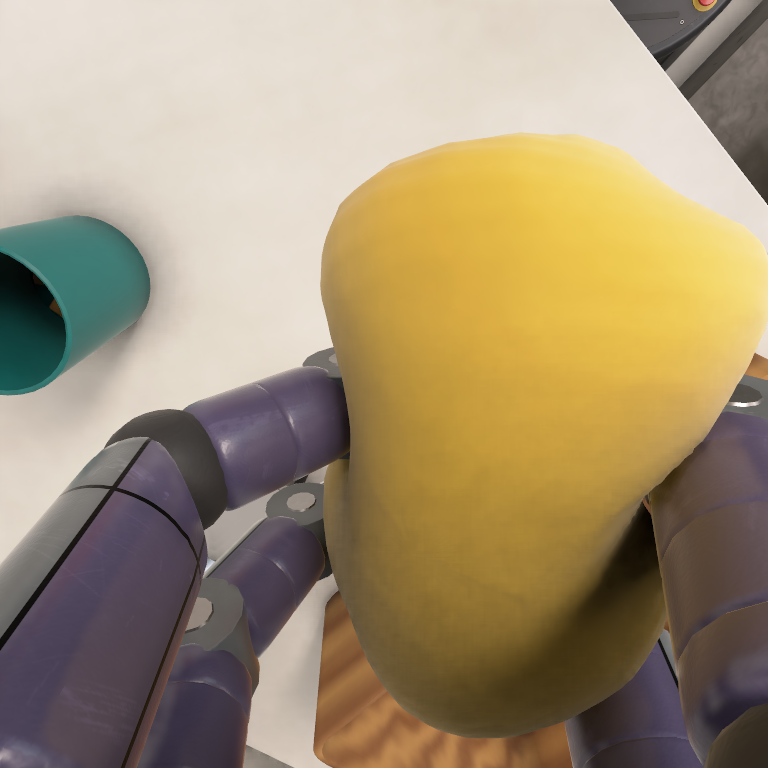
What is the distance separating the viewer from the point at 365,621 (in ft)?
0.30

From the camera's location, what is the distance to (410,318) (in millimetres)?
70

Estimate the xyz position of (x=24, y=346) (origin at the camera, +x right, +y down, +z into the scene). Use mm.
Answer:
(-272, -28, 393)

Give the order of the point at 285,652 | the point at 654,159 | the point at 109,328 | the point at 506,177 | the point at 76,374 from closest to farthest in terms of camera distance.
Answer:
the point at 506,177, the point at 109,328, the point at 654,159, the point at 76,374, the point at 285,652

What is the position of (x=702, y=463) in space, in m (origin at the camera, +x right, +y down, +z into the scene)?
(0.043, 0.011, 0.070)

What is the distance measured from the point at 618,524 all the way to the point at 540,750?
733mm

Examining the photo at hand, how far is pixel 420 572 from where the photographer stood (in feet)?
0.25

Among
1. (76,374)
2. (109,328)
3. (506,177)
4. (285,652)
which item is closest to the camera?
(506,177)

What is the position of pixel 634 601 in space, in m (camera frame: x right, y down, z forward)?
(0.037, 0.032, 0.077)

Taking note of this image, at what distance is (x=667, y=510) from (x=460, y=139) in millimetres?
397

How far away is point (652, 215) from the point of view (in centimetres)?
6.1

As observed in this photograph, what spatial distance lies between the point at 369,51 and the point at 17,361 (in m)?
0.34

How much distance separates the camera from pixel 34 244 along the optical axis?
325 millimetres

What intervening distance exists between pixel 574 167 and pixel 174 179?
418 millimetres

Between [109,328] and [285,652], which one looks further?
[285,652]

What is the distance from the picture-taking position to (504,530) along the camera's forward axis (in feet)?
0.22

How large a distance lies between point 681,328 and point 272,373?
440mm

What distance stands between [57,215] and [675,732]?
0.49 meters

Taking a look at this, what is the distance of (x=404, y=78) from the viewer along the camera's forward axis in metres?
0.39

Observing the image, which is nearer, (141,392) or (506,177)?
(506,177)

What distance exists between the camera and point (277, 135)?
0.40 metres

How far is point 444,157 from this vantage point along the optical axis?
0.219 feet

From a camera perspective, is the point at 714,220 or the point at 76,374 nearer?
the point at 714,220
